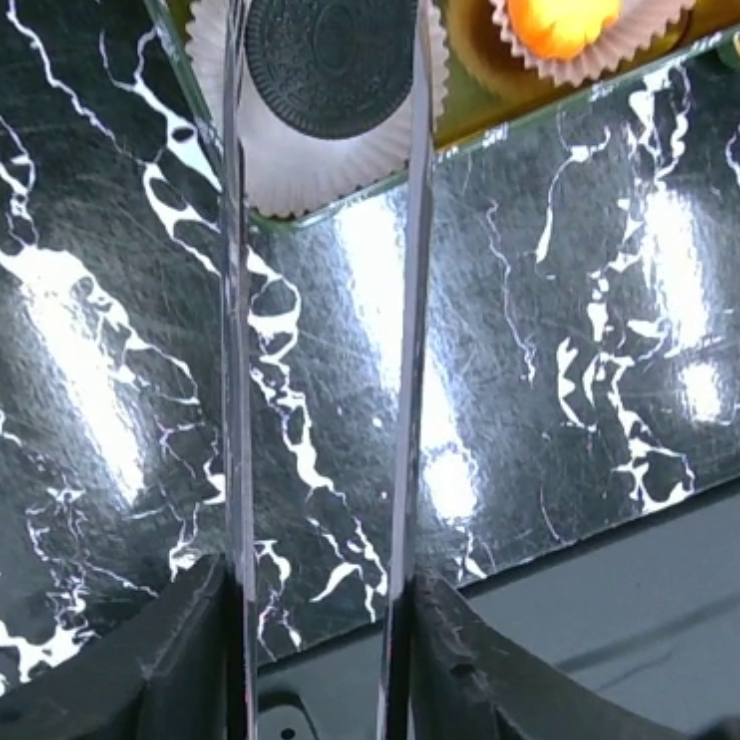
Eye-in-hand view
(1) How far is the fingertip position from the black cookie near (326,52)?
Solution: 102 mm
